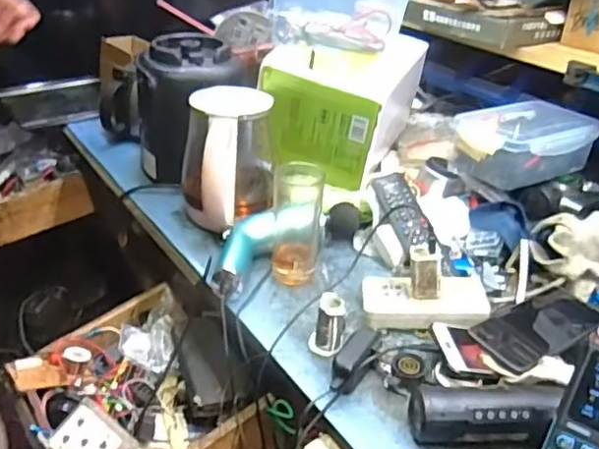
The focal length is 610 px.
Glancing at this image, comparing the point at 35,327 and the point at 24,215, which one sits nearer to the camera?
the point at 24,215

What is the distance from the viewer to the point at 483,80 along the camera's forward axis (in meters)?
1.142

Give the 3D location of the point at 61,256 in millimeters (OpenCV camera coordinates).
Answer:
(-650, 89, 1651)

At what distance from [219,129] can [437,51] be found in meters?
0.571

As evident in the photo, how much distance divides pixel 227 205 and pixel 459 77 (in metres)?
0.596

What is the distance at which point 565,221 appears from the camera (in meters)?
0.767

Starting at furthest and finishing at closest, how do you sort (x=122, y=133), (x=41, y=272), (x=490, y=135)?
(x=41, y=272) > (x=122, y=133) > (x=490, y=135)

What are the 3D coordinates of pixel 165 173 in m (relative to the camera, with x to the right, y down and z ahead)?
(-0.228, -0.087, 1.028)

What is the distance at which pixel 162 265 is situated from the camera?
1010mm

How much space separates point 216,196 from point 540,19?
0.588 meters

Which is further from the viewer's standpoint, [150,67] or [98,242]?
[98,242]

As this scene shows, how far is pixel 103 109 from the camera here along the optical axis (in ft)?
3.803

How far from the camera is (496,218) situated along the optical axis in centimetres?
85.5

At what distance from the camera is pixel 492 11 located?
945mm

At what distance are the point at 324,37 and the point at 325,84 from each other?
107 millimetres

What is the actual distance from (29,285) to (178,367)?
0.975 metres

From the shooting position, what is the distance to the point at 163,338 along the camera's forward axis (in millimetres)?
849

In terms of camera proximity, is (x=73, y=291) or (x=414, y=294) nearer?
(x=414, y=294)

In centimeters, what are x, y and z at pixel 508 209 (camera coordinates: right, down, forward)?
(29.9, -2.1, 87.0)

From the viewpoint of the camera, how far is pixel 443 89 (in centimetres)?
122.5

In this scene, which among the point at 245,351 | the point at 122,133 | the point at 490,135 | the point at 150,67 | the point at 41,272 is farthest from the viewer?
the point at 41,272

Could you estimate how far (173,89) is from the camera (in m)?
0.938

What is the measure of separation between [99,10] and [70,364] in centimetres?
103.6
